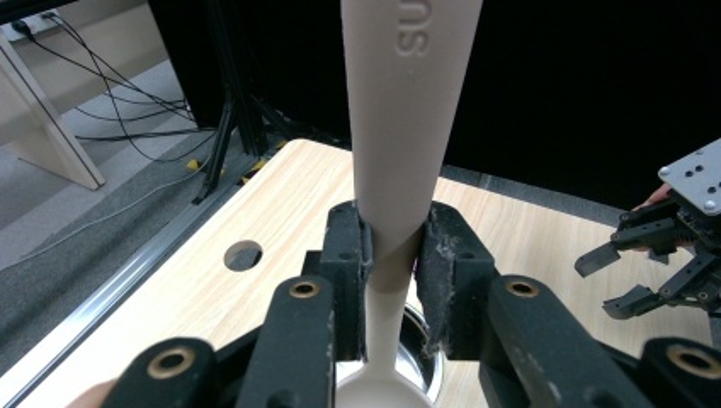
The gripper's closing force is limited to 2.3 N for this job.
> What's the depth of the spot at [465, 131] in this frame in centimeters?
126.5 centimeters
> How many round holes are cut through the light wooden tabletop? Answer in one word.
One
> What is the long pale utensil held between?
The black gripper jaws
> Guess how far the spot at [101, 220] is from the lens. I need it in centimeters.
144.3 centimeters
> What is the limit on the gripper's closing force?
The gripper's closing force is limited to 2.3 N.
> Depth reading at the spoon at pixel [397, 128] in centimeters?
6.9 centimeters
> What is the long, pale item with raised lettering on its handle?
It is a white spoon or similar kitchen utensil.
